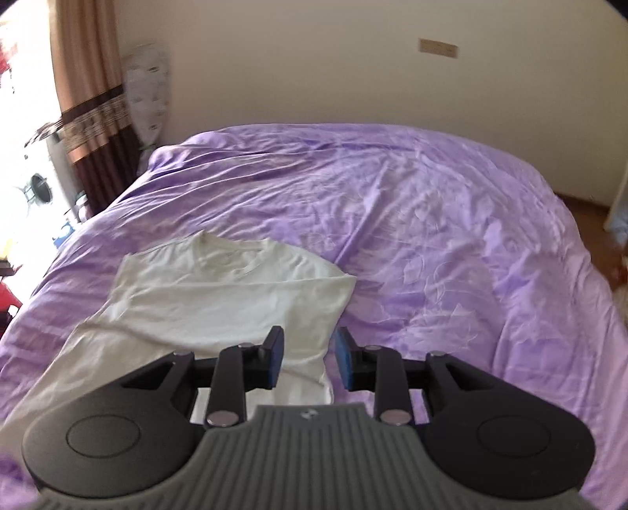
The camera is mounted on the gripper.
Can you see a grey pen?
No
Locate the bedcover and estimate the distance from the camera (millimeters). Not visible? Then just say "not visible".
(450, 251), 558 millimeters
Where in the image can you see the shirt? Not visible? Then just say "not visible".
(221, 297)
